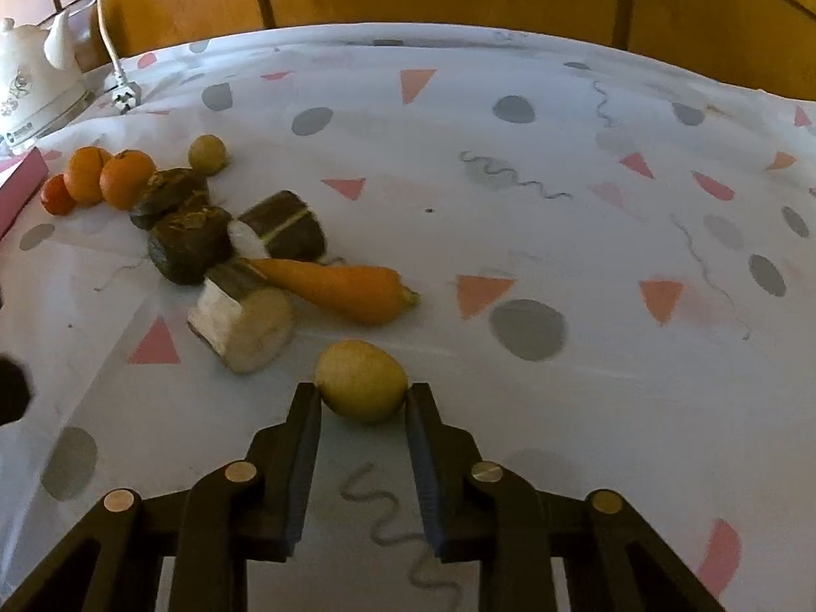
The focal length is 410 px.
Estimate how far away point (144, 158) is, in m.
0.212
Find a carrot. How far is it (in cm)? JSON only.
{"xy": [365, 294], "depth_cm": 14.1}
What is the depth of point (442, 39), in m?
0.338
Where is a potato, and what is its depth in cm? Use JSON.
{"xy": [361, 380], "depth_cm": 11.3}
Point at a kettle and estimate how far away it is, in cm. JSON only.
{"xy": [49, 98], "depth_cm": 36.3}
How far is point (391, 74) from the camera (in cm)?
25.5
